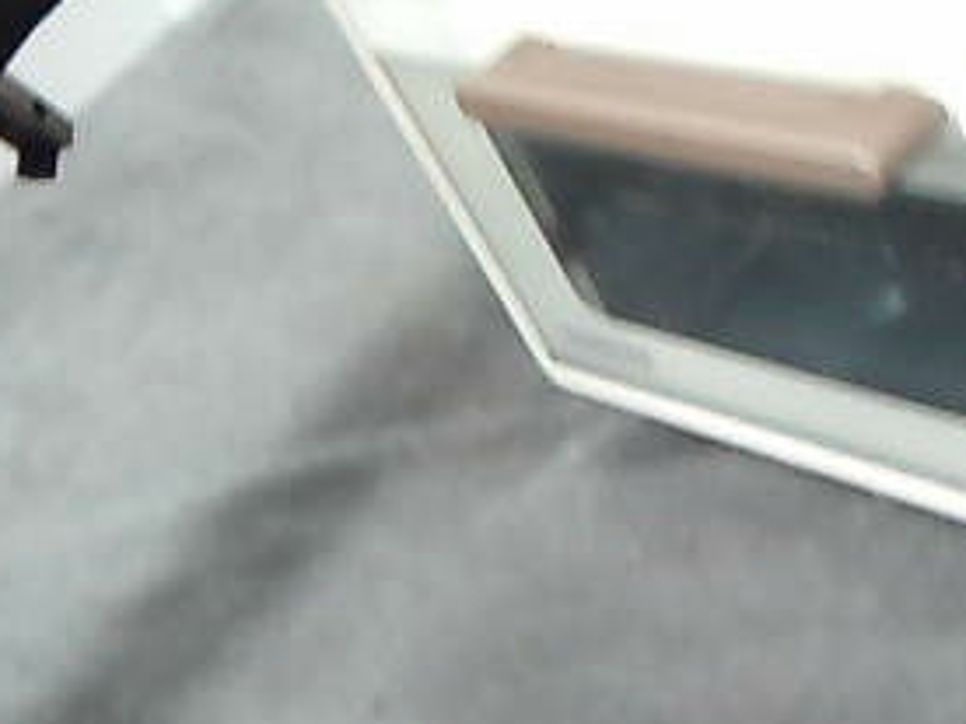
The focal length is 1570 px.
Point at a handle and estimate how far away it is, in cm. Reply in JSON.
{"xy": [771, 131], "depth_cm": 35.5}
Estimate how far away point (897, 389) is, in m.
0.461
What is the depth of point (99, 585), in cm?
64.0
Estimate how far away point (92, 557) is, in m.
0.654
